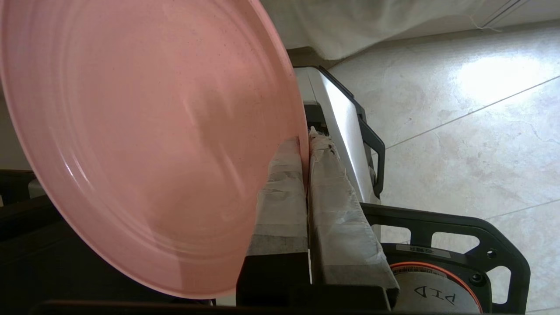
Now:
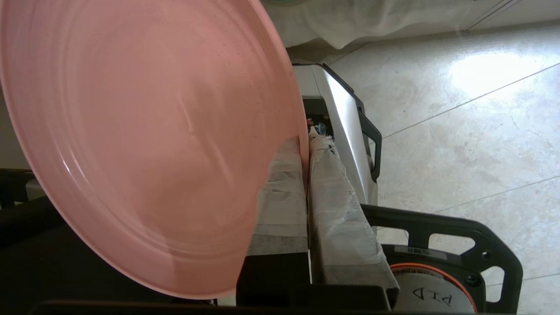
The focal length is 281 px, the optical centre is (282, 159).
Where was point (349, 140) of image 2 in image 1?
[349, 149]
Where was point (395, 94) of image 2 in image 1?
[400, 100]
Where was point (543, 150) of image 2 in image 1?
out of view
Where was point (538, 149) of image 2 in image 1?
out of view
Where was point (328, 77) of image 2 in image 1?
[325, 81]
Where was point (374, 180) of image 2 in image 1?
[377, 195]
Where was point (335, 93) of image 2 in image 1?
[333, 100]
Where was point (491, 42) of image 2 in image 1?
[506, 43]
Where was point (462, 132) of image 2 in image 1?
[475, 142]
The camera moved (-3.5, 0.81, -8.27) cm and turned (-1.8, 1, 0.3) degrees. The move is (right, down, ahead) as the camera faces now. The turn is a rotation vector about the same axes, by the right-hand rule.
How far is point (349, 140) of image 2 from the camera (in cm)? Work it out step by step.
Match in image 1: (349, 149)
Lens distortion: small
Without the rotation = (349, 149) rotated by (1.8, -1, -0.3) degrees = (344, 140)
Parallax in x = 344 - 349 = -5 px, too small to triangulate
Depth by eye ~ 76.7 cm
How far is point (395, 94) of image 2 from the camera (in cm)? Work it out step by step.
Match in image 1: (400, 100)
Lens distortion: small
Without the rotation = (400, 100) rotated by (1.8, -1, -0.3) degrees = (395, 91)
Parallax in y = 91 - 94 = -3 px, too small to triangulate
Depth by eye ~ 97.5 cm
